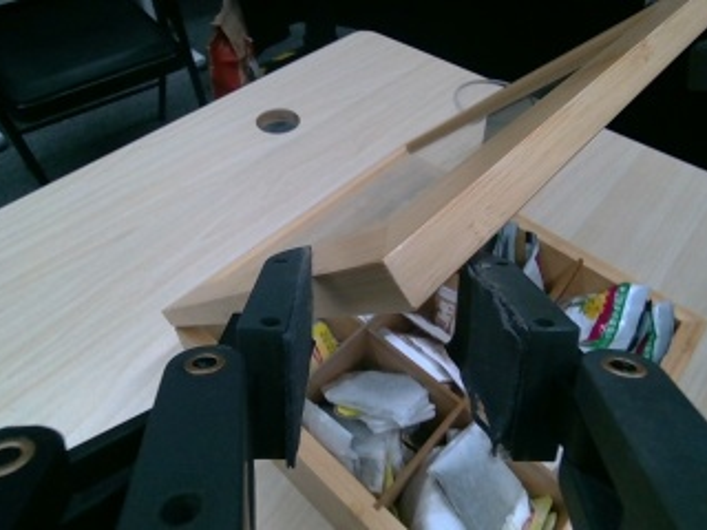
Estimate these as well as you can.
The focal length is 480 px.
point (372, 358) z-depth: 0.290 m
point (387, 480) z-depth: 0.251 m
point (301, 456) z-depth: 0.234 m
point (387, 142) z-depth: 0.524 m
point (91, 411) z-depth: 0.321 m
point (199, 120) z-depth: 0.540 m
